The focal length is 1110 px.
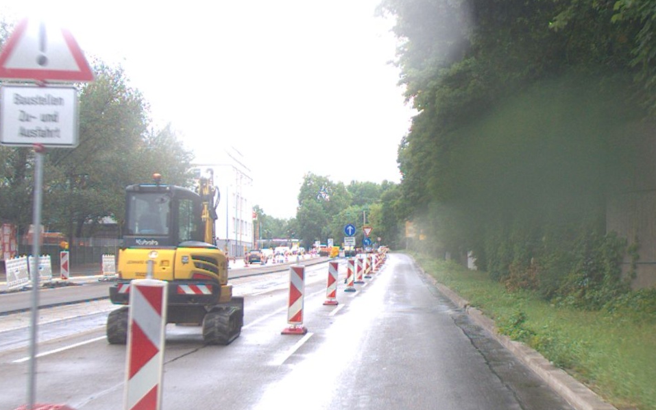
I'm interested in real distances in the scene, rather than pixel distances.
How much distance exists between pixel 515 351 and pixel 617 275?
322 inches

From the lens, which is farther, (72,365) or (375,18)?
(375,18)

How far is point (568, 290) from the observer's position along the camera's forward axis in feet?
88.0

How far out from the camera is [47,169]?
79.3m

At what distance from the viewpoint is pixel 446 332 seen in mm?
21010

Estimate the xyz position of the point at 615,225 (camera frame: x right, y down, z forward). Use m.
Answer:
(6.55, 0.45, 24.79)

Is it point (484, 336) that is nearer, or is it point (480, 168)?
point (484, 336)

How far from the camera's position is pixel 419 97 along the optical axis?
57.0 m

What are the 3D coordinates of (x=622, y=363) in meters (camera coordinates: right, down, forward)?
(3.19, 1.63, 11.72)

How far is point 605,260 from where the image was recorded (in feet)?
85.5

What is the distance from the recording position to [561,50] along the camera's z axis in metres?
26.8

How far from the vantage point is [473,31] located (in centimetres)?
2244

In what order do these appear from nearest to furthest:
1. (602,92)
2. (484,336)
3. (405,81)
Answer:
(484,336)
(602,92)
(405,81)

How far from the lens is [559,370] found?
1321cm

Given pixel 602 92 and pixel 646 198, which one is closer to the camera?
pixel 646 198

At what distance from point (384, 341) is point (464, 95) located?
28115 mm

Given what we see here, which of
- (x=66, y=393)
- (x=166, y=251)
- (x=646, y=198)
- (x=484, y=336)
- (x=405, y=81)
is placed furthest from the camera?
(x=405, y=81)

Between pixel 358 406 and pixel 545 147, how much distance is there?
28261mm

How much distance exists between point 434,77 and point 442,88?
18.0 feet

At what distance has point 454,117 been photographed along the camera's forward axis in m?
50.6

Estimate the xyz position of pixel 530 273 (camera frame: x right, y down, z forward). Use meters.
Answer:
(6.54, 2.10, 35.42)

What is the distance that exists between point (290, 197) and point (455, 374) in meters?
7.93

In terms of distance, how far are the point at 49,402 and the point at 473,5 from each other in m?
14.4
